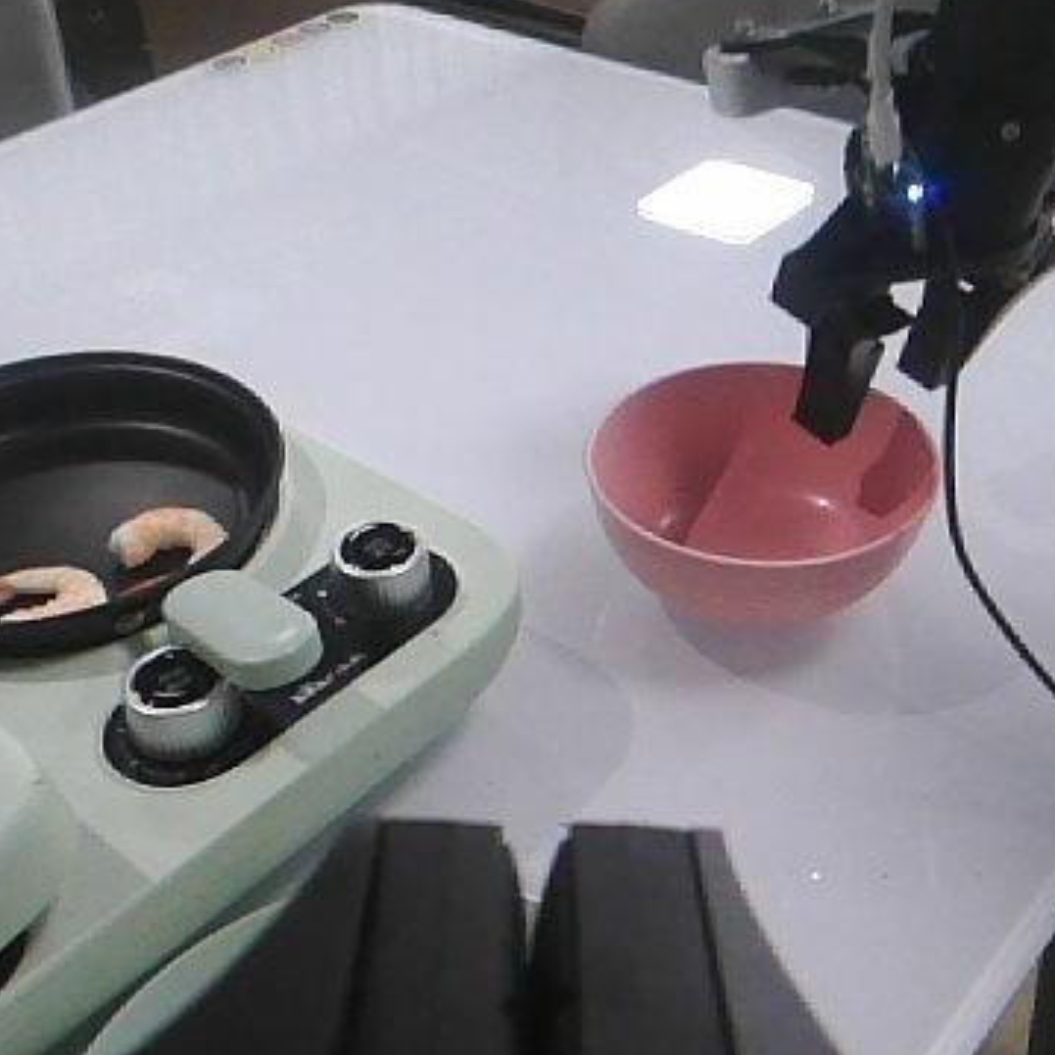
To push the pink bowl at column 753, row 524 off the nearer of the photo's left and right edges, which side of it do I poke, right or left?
left
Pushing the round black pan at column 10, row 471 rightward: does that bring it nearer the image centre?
yes
